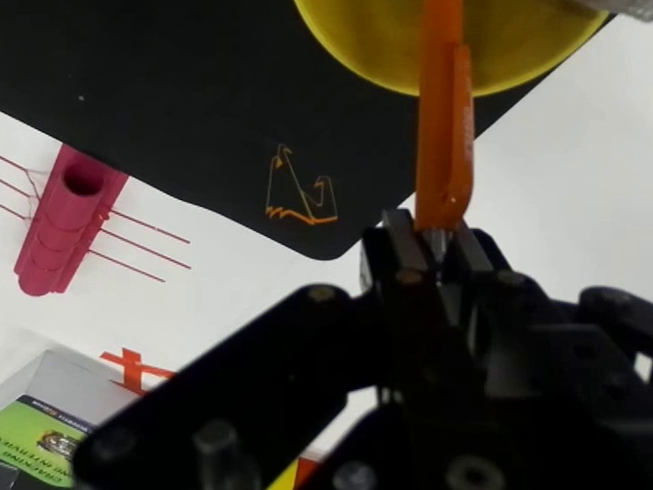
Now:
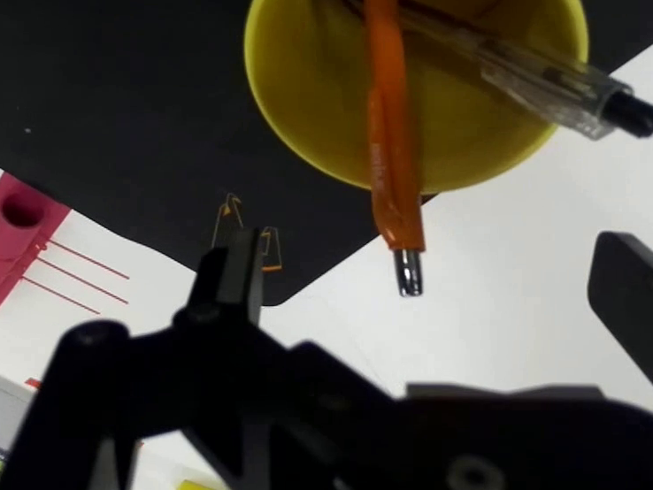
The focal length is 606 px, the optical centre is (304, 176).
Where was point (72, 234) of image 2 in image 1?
[131, 202]
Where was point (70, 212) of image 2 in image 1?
[128, 179]
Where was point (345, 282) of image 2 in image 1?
hidden
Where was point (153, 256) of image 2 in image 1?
[212, 218]
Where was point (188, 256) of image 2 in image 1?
[246, 216]
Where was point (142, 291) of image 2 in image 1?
[204, 255]
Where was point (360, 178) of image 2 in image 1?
[410, 84]
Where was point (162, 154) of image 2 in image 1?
[211, 110]
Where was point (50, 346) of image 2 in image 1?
[121, 318]
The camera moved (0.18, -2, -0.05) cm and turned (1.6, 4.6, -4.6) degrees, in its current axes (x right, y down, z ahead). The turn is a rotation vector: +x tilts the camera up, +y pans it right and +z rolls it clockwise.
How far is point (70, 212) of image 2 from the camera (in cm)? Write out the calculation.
Same point in image 1: (128, 179)
Lens distortion: small
With the camera's turn undone = (128, 179) rotated by (-1.6, -4.6, 4.6) degrees = (74, 180)
Disparity in y = 180 − 212 = -32 px
Pixels from centre = 180 − 176 = 4 px
Depth = (focal length × move down − pixels from centre × move ahead) ÷ disparity = (606 × (-2) − 4 × (-0.05)) ÷ (-32) = (-1212 − (-0.2)) ÷ (-32) = -1211.8 ÷ (-32) = 37.9 cm
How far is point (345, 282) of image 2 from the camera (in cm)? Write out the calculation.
Same point in image 1: hidden, so can't triangulate
Estimated depth ≈ 37.2 cm
